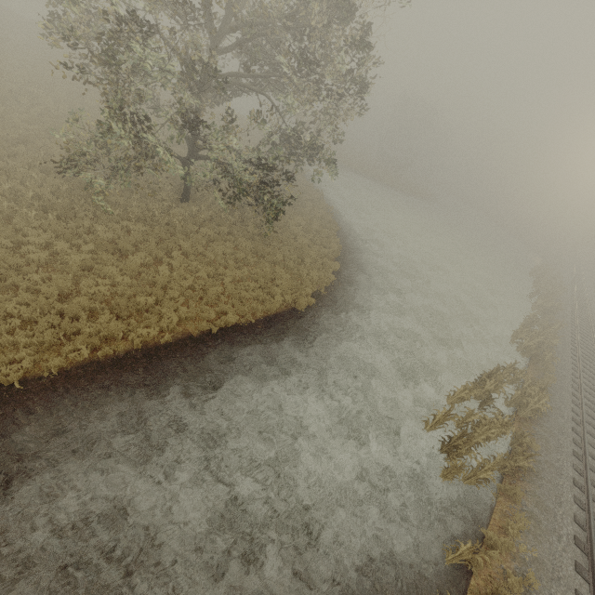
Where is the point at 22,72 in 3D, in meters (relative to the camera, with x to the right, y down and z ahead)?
(-19.90, -16.26, 21.55)

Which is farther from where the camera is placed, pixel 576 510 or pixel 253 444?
pixel 576 510

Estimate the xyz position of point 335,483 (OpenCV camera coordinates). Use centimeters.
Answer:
(117, 578, 922)

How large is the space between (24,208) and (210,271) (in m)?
7.23

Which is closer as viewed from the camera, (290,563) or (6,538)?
(6,538)

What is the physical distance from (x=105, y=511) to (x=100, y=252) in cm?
855

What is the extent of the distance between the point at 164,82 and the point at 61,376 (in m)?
11.4

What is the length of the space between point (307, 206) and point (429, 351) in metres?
14.6

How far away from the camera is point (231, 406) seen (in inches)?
382

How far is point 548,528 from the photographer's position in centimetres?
1022

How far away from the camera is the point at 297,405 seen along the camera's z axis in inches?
423

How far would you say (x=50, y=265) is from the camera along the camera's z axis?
1084 cm

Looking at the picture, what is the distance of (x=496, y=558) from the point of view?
9.02 m

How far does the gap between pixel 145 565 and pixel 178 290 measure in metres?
8.43

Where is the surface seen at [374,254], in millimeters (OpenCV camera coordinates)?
(6228, -3510, 24156)

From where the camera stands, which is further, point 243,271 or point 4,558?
point 243,271

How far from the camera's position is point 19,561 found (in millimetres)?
5699

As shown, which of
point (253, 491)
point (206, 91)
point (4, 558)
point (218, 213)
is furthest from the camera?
point (218, 213)

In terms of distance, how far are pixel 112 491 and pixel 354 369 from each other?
31.0ft

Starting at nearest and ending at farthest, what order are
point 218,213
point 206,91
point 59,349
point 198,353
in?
point 59,349 < point 198,353 < point 206,91 < point 218,213

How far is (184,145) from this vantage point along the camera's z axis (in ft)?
78.8

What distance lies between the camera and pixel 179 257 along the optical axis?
13289mm

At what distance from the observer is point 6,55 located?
75.6 feet
